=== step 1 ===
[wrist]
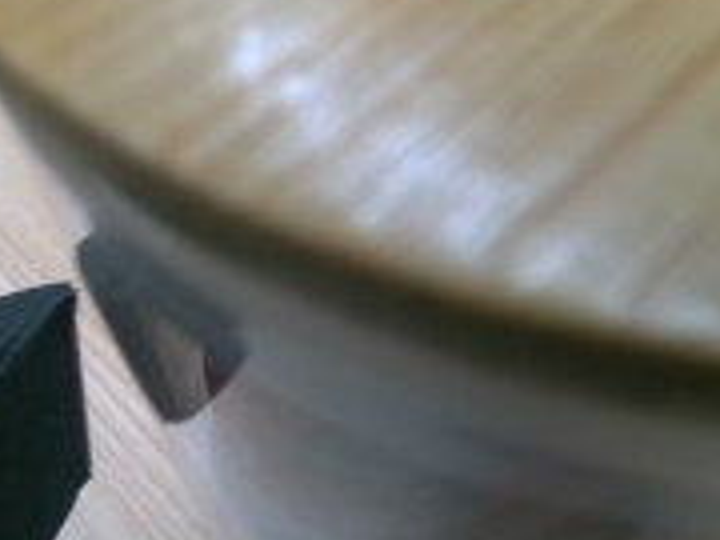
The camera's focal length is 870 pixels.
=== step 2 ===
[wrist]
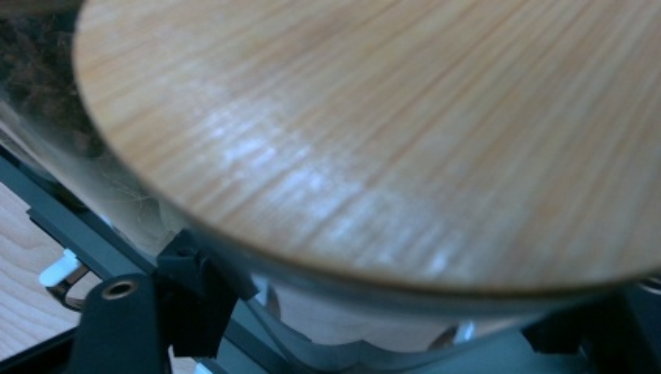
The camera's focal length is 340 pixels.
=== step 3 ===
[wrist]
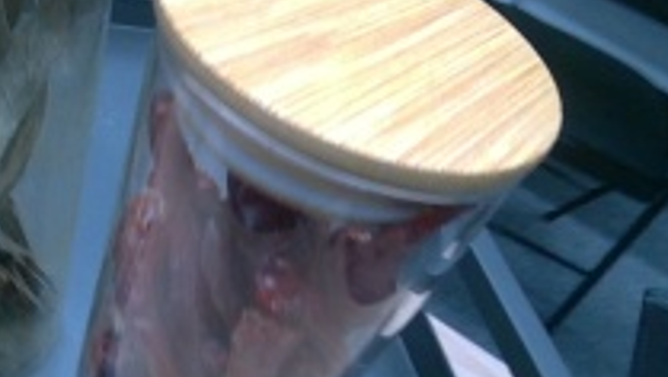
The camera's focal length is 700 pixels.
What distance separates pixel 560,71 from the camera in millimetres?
1300 millimetres
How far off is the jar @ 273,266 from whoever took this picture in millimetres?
106 millimetres
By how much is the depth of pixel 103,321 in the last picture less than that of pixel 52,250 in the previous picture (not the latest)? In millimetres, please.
175 millimetres
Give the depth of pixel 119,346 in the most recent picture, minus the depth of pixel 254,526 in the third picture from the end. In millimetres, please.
-35 millimetres
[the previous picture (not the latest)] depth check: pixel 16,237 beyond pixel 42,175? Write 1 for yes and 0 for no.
1
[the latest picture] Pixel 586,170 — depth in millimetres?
1187 millimetres
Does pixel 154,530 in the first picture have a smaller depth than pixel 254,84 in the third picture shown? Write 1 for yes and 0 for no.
0
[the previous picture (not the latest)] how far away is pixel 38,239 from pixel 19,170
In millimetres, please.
185 millimetres
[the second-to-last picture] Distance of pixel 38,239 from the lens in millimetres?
321 millimetres
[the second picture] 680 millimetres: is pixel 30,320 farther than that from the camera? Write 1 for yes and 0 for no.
0
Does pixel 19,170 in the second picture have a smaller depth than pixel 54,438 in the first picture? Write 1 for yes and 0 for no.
0
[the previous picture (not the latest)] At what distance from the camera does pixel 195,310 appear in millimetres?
74 millimetres
